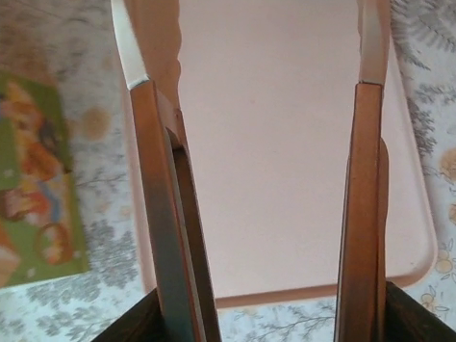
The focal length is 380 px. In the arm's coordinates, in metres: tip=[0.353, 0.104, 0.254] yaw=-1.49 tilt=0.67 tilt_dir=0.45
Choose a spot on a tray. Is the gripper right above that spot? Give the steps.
Tray: pixel (267, 49)
Where the gripper would land: (348, 253)
Error right in the picture ≈ -0.065 m
Error up in the picture ≈ 0.191 m
Picture right, in the arm's axes = (cos(yaw), sin(yaw)) = (cos(-1.49), sin(-1.49)) = (0.081, -0.997)
Picture up, in the arm's axes = (-sin(yaw), cos(yaw)) = (0.997, 0.081)
Move = error right · picture right + error up · picture up = -0.065 · (0.081, -0.997) + 0.191 · (0.997, 0.081) = (0.185, 0.080) m
Goal = tip + move = (0.353, 0.104) + (0.185, 0.080) = (0.538, 0.184) m
Distance to move = √(0.185² + 0.080²) = 0.202 m
Lined up (within 0.02 m)? 0.202 ≥ 0.02, so no
